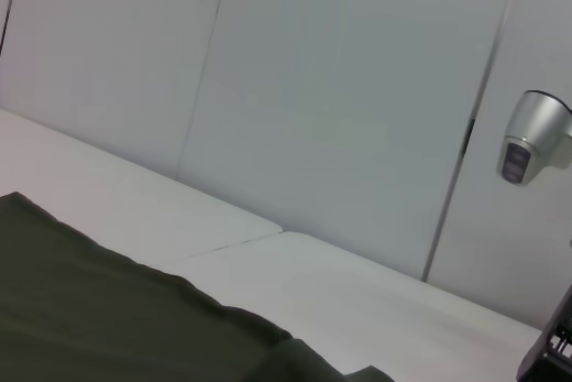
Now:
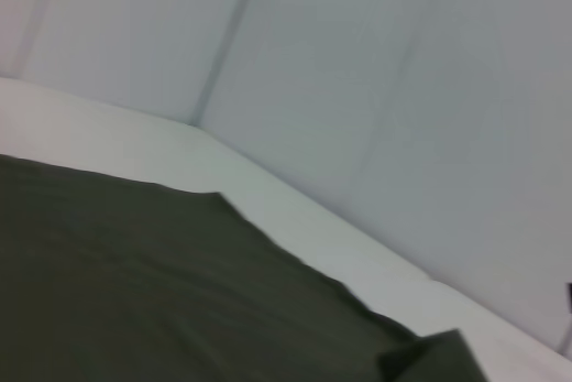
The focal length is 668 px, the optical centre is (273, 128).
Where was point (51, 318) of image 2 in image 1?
out of view
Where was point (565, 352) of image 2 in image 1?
[427, 278]
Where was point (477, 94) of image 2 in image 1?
[302, 20]
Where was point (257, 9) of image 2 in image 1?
out of view
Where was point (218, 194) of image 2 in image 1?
[17, 195]
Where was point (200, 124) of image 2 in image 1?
out of view
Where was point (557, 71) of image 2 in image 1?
out of view
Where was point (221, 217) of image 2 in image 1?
[22, 226]
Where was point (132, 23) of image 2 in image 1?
out of view
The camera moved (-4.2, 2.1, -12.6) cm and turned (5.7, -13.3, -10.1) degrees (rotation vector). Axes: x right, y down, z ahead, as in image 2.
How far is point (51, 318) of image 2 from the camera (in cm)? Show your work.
Same point in image 1: out of view, so can't triangulate
Depth by eye ≈ 41.3 cm
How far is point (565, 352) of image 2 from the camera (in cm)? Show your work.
Same point in image 1: (427, 278)
Lens distortion: small
Corrected for the turn = (427, 278) rotated by (-5.7, 13.3, 10.1) degrees = (570, 408)
Parallax in y = 408 - 352 = 56 px
Pixels from centre = 408 - 128 = 280 px
Depth = (focal length × move down - pixels from centre × move ahead) / parallax = (668 × 2.1 - 280 × (-12.6)) / 56 = (1402.8 - (-3528)) / 56 = 4930.8 / 56 = 88.0 cm
